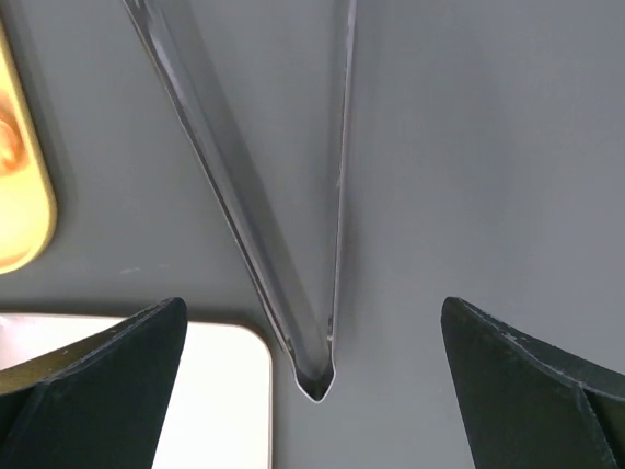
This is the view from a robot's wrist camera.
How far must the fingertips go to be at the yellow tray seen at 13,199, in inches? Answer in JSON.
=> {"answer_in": 7.6}
